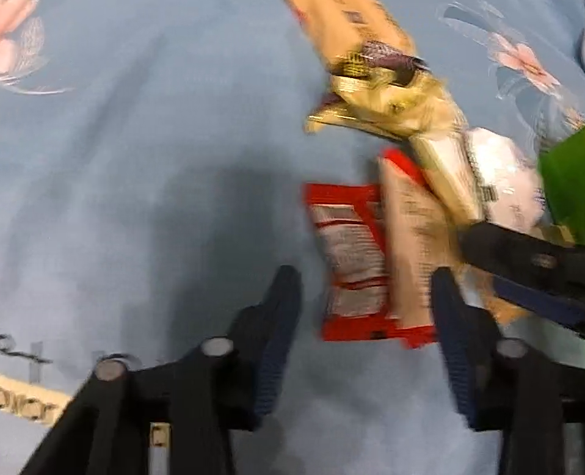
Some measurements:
(1) What's the camera's distance to the point at column 517, row 254? Measure in centimetres. A rough figure will do. Use a full sentence.
Solution: The point at column 517, row 254 sits 11cm from the camera.
(2) How far away from the viewer does the point at column 554, row 196 sit? Measure in centimetres. A rough figure will do. Use a full sentence.
Solution: The estimated depth of the point at column 554, row 196 from the camera is 25cm.
(3) What's the distance from my viewpoint to the point at column 177, row 234? Measure in centimetres. A rough figure will do. Use a full sentence.
Solution: The point at column 177, row 234 has a depth from the camera of 16cm.
(4) Pick the nearer of the point at column 326, row 454 and the point at column 421, row 350. Use a full sentence.
Solution: Between the point at column 326, row 454 and the point at column 421, row 350, the one more in the foreground is the point at column 326, row 454.
(5) please estimate depth for the point at column 146, row 71
Measure in centimetres. A rough figure will do. Use a full sentence.
Solution: From the viewpoint of this photo, the point at column 146, row 71 is 18cm away.
